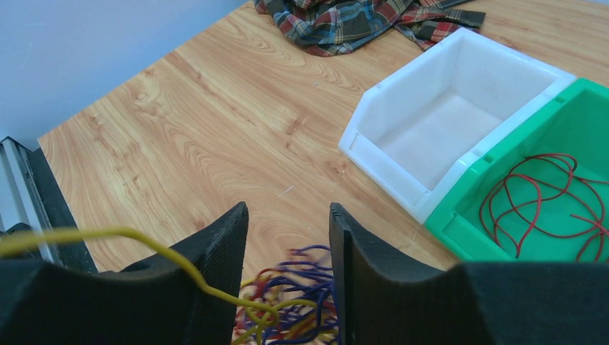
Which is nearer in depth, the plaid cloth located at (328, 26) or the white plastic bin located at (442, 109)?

The white plastic bin

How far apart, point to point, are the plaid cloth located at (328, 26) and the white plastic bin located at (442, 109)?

Roughly 21.5 centimeters

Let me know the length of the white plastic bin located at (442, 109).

Roughly 18.7 centimeters

